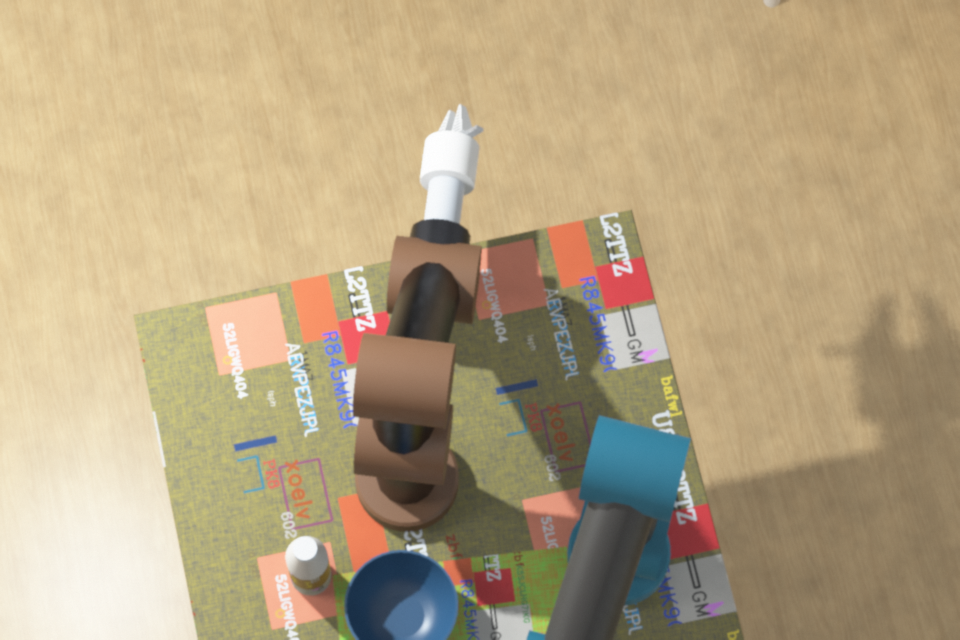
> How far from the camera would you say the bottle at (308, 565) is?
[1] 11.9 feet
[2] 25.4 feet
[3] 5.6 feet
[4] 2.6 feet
[1] 11.9 feet
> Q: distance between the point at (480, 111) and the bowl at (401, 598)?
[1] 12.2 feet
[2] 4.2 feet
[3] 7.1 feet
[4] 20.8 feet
[2] 4.2 feet
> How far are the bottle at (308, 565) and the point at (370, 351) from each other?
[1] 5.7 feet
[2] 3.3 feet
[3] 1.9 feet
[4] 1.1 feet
[4] 1.1 feet
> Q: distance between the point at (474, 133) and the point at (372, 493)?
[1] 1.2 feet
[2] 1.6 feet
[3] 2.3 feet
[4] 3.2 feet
[2] 1.6 feet
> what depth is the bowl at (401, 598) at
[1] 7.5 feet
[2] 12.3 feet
[2] 12.3 feet
